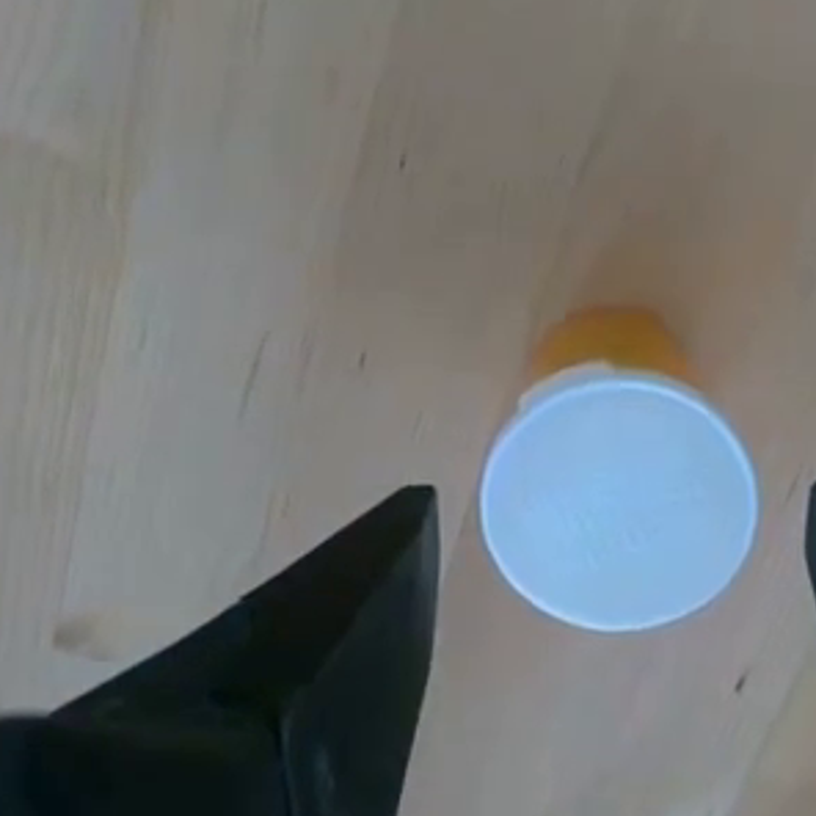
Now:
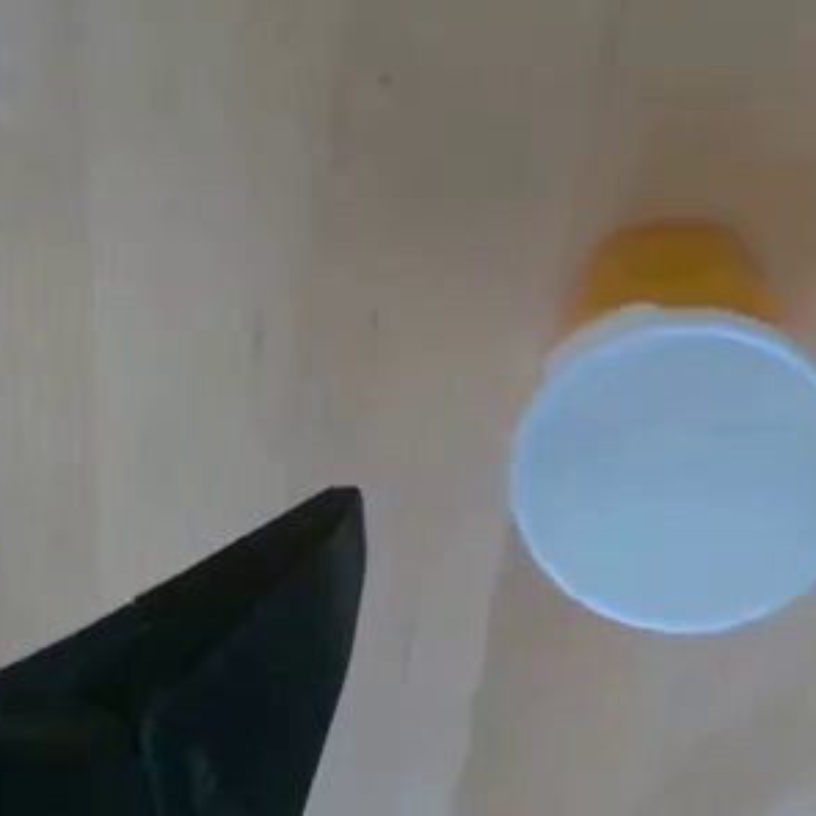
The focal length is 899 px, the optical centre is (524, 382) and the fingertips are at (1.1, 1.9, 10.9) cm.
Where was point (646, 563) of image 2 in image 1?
[586, 570]
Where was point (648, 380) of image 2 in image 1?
[601, 421]
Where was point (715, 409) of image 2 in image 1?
[650, 449]
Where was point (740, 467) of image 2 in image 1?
[665, 497]
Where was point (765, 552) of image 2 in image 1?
[677, 568]
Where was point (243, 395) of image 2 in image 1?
[240, 412]
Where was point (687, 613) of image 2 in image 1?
[617, 615]
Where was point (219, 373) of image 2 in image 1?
[221, 391]
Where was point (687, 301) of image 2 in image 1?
[635, 365]
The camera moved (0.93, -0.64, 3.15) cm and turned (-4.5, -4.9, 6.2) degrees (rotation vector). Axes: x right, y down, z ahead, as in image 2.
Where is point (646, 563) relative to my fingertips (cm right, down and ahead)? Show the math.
In image 1: (586, 570)
Lens distortion: small
With the camera's turn undone = (586, 570) rotated by (4.5, 4.9, -6.2) degrees = (679, 487)
Disparity in y = 487 - 563 = -76 px
Pixels from centre = 487 - 382 = 105 px
Depth = (focal length * move down - pixels from centre * move ahead) / disparity = (899 * (-0.64) - 105 * 3.15) / (-76) = (-575.36 - 330.75) / (-76) = -906.11 / (-76) = 11.9 cm
Right of the camera = (x - centre x) * depth / focal length = (646 - 524) * 11.9 / 899 = 1.6 cm
Down from the camera = (y - centre y) * depth / focal length = (563 - 382) * 11.9 / 899 = 2.4 cm
From the fingertips = (right, down, depth) - fingertips = (1.6, 2.4, 11.9) - (1.1, 1.9, 10.9) = (0.5, 0.5, 1.0) cm
Would closing now pinch that exact spot? maybe
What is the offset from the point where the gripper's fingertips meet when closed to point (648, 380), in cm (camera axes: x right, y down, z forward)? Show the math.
In image 1: (601, 421)
Lens distortion: small
With the camera's turn undone = (601, 421) rotated by (4.5, 4.9, -6.2) degrees = (679, 338)
Disparity in y = 338 - 380 = -42 px
Pixels from centre = 338 - 382 = -44 px
Depth = (focal length * move down - pixels from centre * move ahead) / disparity = (899 * (-0.64) - (-44) * 3.15) / (-42) = (-575.36 - (-138.6)) / (-42) = -436.76 / (-42) = 10.4 cm
Right of the camera = (x - centre x) * depth / focal length = (648 - 524) * 10.4 / 899 = 1.4 cm
Down from the camera = (y - centre y) * depth / focal length = (380 - 382) * 10.4 / 899 = 0.0 cm
From the fingertips = (right, down, depth) - fingertips = (1.4, 0.0, 10.4) - (1.1, 1.9, 10.9) = (0.3, -1.9, -0.5) cm
Would closing now pinch that exact spot? no
